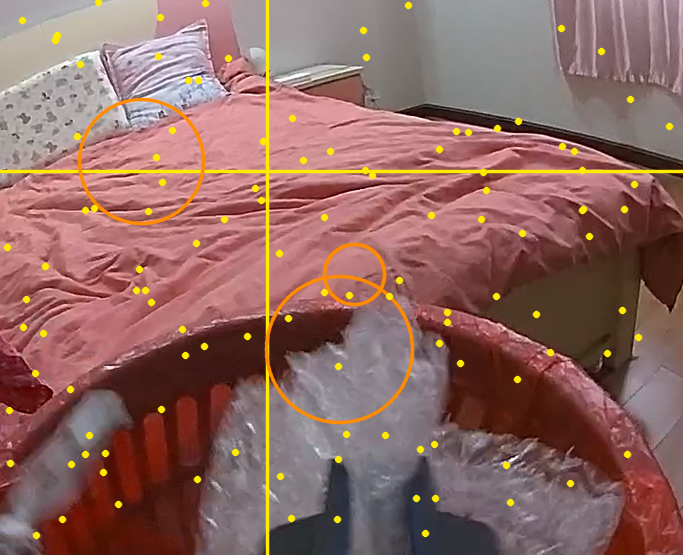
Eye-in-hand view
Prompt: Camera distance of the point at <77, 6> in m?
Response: 2.06 m

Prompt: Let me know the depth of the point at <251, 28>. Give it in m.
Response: 2.53 m

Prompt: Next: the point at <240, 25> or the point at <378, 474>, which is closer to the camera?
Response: The point at <378, 474>

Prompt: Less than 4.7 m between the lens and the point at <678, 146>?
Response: Yep

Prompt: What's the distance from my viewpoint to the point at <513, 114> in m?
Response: 2.71 m

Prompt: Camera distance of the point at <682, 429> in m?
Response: 1.00 m

